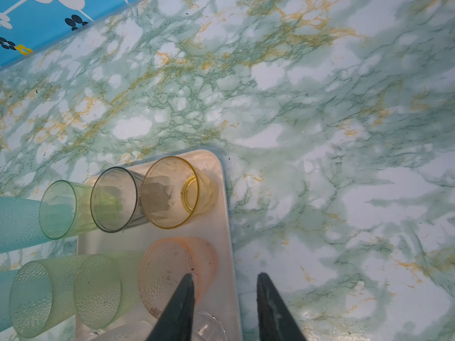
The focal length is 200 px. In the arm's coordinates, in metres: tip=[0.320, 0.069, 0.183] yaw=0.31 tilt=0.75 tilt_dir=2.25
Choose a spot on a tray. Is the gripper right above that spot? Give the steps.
Tray: pixel (211, 228)
Going straight down, the gripper lands at: (266, 241)
Offset right in the picture ≈ -0.074 m
Offset up in the picture ≈ 0.013 m
Picture right, in the arm's axes = (cos(yaw), sin(yaw)) = (cos(0.31), sin(0.31)) = (0.952, 0.305)
Picture up, in the arm's axes = (-sin(yaw), cos(yaw)) = (-0.305, 0.952)
Move = offset right × picture right + offset up × picture up = -0.074 × (0.952, 0.305) + 0.013 × (-0.305, 0.952) = (-0.074, -0.010) m
Target = tip + move = (0.320, 0.069) + (-0.074, -0.010) = (0.246, 0.059) m
Length of the move = √((-0.074)² + (-0.010)²) = 0.075 m
Lined up (within 0.02 m)? 0.075 ≥ 0.02, so no
